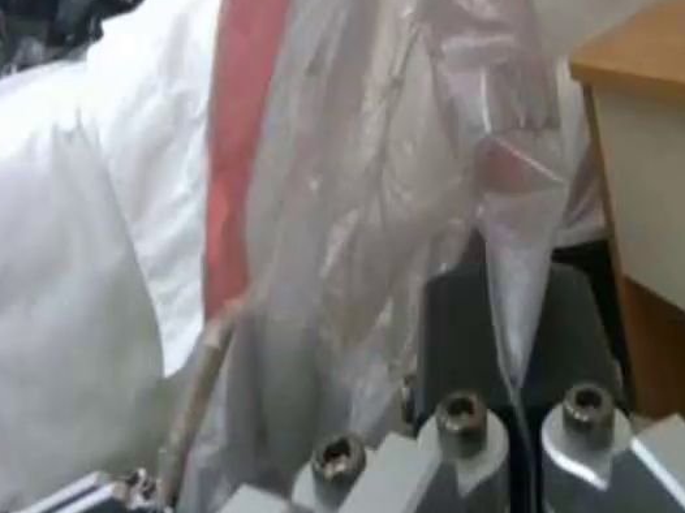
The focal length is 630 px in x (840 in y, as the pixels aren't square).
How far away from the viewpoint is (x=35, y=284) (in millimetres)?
478

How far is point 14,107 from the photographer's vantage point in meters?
0.534

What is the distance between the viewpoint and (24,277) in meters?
0.478

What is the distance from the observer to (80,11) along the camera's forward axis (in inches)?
44.15

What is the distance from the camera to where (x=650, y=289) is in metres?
0.558

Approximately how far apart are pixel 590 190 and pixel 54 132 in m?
0.468

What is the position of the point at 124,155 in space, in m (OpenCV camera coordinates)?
(-0.141, -0.051, 0.443)

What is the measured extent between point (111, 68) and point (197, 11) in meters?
0.066

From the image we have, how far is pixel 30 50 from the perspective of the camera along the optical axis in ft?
3.702

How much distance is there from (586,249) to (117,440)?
0.444 meters

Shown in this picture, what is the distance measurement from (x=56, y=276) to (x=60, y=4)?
77.2 cm

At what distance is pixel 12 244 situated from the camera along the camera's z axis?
1.570 feet

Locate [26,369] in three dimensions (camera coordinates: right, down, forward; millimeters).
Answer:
(-213, 56, 479)

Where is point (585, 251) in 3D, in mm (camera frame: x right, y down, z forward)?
(252, -3, 631)

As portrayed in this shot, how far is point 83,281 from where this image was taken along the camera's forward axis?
479mm

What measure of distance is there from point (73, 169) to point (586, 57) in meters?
0.391

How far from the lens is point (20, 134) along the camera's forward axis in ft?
1.637
